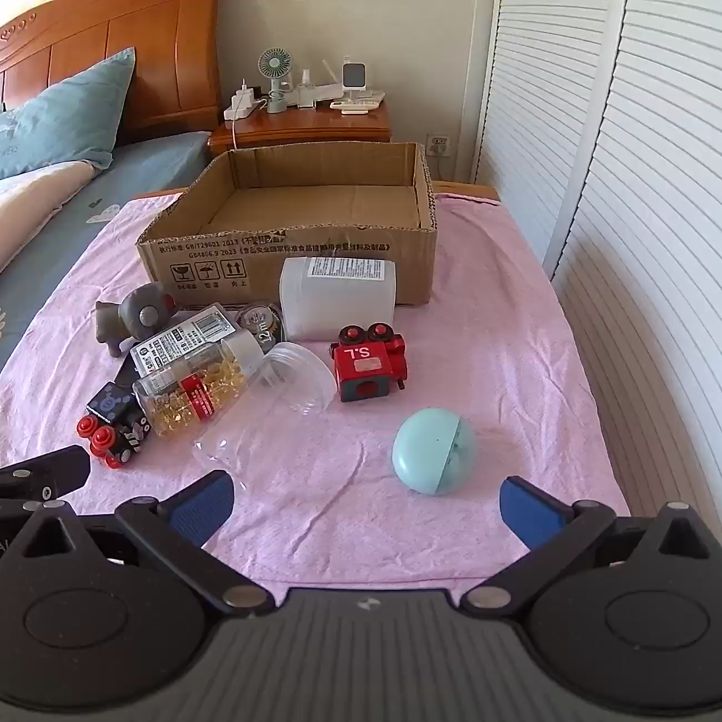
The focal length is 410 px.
- Suppose the white plastic bottle seen at (338, 297) stays put and the flat silver pack seen at (182, 336) gets nudged away from it. Seen from the camera, does the flat silver pack seen at (182, 336) slide left or right?
- left
- In this photo, which edge of the white plastic bottle seen at (338, 297) faces toward the grey toy animal seen at (133, 317): left or right?
- left
- To get the flat silver pack seen at (182, 336) centred in the shot as soon as possible, should the camera turn left or right?
- left
- If the arm must approach the red toy train seen at (371, 361) from the side without crossing over the grey toy animal seen at (133, 317) in the image, should it come from the left or right?
- right
